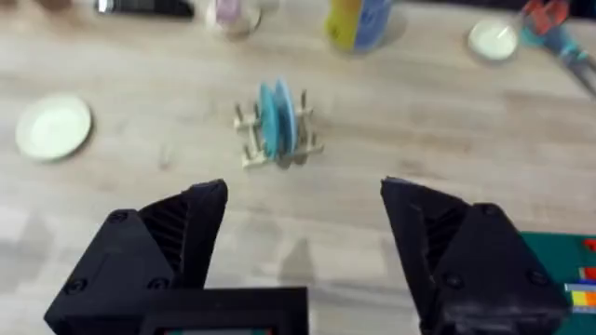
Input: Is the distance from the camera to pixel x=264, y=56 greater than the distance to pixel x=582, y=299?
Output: yes
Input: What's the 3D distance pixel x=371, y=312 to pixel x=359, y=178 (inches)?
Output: ~8 in
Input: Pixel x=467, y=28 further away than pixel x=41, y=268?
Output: yes
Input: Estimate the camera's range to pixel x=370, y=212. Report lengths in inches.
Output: ~20 in
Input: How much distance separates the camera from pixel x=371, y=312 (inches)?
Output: ~18 in
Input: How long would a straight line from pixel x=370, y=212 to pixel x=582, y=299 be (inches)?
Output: ~11 in
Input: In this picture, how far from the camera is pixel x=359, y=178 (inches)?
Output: ~21 in
